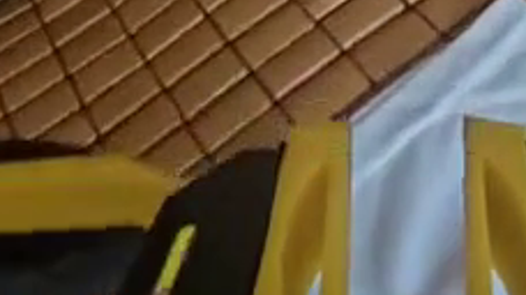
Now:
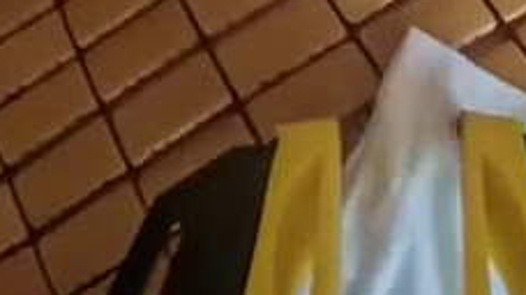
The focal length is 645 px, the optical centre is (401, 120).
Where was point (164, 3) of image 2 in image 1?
[202, 25]
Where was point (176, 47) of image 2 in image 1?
[212, 47]
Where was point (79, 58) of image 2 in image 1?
[149, 63]
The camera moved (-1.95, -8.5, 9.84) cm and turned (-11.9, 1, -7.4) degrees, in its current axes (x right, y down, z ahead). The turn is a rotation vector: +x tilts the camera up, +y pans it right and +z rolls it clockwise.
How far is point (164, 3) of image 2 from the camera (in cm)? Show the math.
In image 1: (202, 25)
Lens distortion: too large to triangulate
Depth ≈ 18.9 cm
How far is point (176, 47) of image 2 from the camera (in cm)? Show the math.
In image 1: (212, 47)
Lens distortion: too large to triangulate
Depth ≈ 18.4 cm
